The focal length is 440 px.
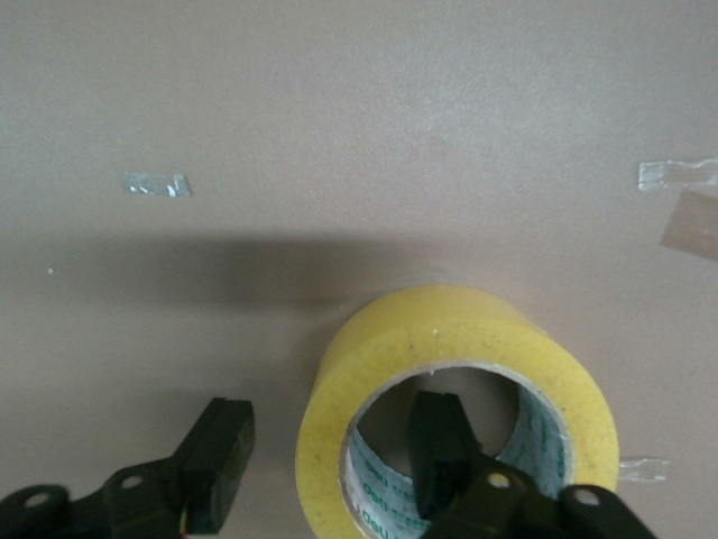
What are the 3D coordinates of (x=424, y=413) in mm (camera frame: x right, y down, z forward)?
(19, 44, 133)

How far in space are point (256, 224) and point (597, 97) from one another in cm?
14.3

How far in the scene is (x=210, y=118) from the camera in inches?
6.77

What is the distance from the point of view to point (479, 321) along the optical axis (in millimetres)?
132

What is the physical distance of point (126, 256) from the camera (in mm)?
183

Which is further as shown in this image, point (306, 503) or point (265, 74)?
point (265, 74)

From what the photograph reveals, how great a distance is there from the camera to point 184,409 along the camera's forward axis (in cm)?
19.4

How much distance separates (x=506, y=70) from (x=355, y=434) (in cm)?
16.0

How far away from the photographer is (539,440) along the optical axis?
0.17 metres

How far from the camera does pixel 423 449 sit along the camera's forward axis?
123 mm

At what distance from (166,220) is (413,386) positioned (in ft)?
0.41

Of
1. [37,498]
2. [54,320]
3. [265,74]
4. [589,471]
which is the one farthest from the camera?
[54,320]

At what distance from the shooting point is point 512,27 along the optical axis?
16.3cm

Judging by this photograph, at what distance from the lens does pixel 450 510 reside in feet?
0.30

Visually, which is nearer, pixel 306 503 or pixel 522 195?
pixel 306 503

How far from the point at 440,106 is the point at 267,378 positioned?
0.13 meters

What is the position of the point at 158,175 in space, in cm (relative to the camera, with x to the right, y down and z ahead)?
(-8.3, -3.9, 17.7)

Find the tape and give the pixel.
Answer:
[456, 389]
